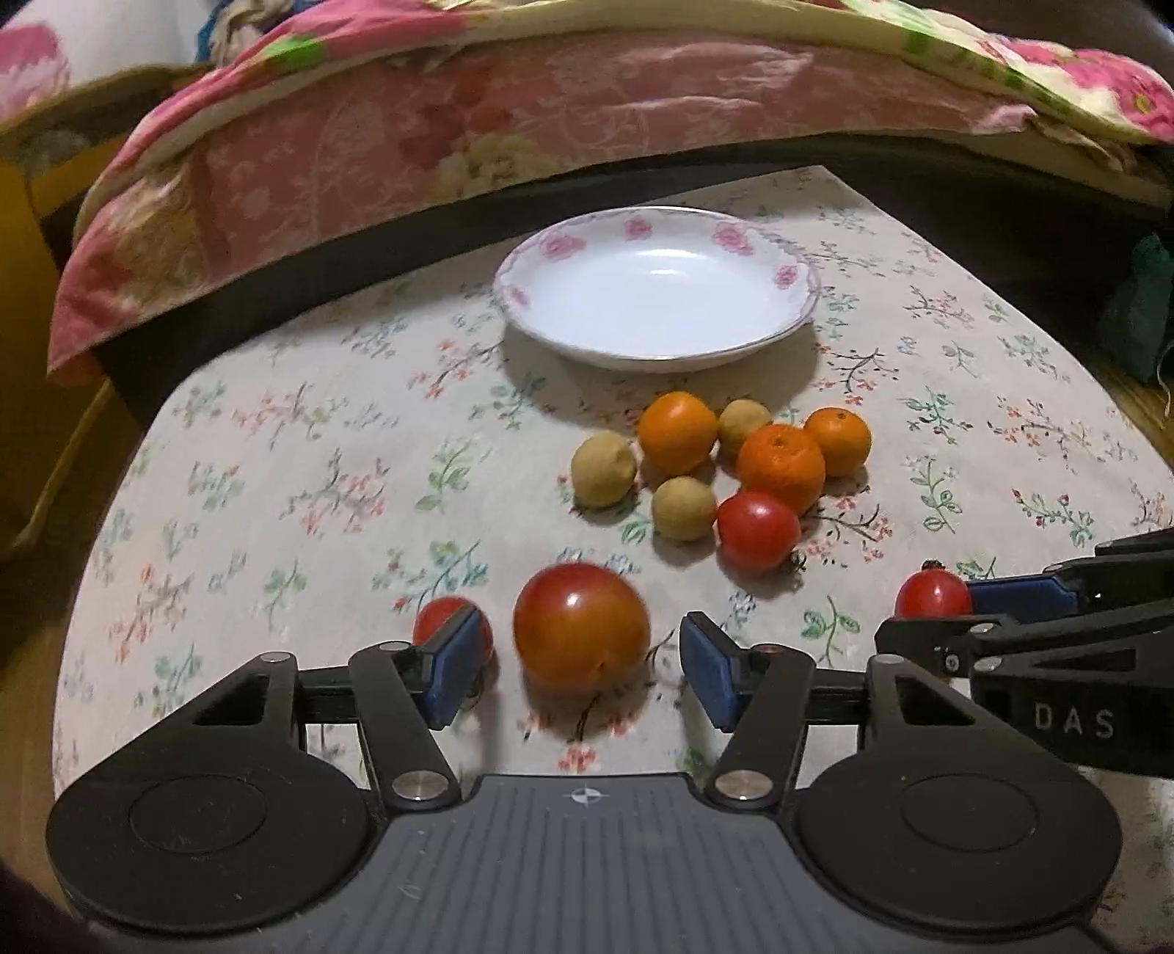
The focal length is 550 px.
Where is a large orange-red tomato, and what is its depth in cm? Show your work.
Location: (582, 624)
Opposite edges: (511, 630), (651, 630)
Apparent size = 651 - 511 = 140 px
Physical size: about 4.2 cm
Depth = focal length * physical size / apparent size = 550 * 4.2 / 140 = 16.5 cm
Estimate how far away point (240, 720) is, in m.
0.075
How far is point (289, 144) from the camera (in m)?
0.286
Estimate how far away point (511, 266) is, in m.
0.309
